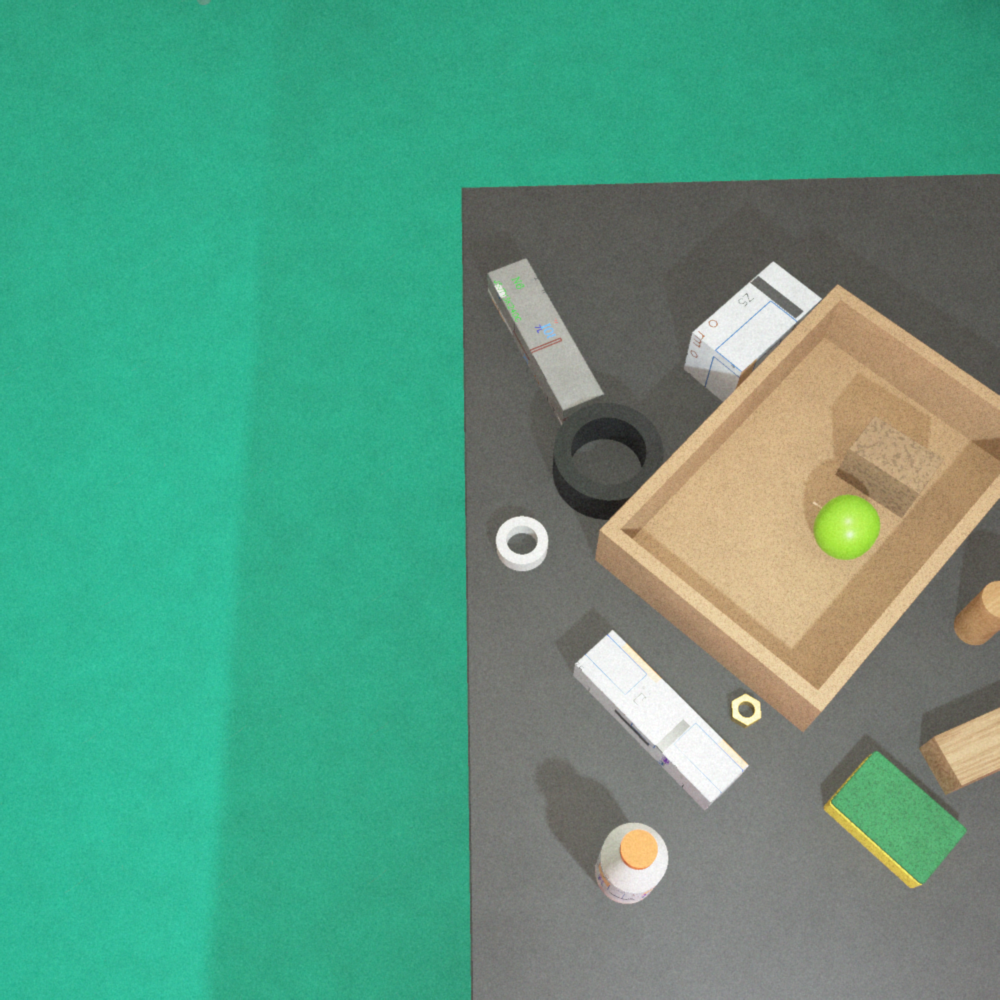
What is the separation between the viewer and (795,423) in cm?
127.6

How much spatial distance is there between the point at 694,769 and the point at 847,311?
508 mm

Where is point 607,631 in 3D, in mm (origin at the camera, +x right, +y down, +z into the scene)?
(106, 129, 1185)

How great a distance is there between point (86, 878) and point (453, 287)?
1.13 meters

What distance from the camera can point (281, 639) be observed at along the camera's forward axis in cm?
187.1

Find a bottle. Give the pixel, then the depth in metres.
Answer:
(631, 863), 0.963 metres

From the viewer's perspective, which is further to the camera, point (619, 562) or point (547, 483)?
point (547, 483)

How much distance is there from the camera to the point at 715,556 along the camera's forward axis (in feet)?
3.98

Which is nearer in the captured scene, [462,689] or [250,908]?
[250,908]

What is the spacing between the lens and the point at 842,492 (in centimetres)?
124.1

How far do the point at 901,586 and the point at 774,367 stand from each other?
252mm

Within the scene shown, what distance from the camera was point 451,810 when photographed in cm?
175.9

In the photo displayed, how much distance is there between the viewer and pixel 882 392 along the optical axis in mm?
1290

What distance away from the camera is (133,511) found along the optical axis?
1966 mm

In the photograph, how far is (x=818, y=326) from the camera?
1255 millimetres

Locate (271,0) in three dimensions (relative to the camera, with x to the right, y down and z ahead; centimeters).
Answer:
(-46.2, -101.0, 244.0)

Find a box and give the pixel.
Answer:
[747, 330]

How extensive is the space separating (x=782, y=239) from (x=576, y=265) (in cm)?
23.9

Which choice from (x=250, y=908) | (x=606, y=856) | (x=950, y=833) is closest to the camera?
(x=606, y=856)
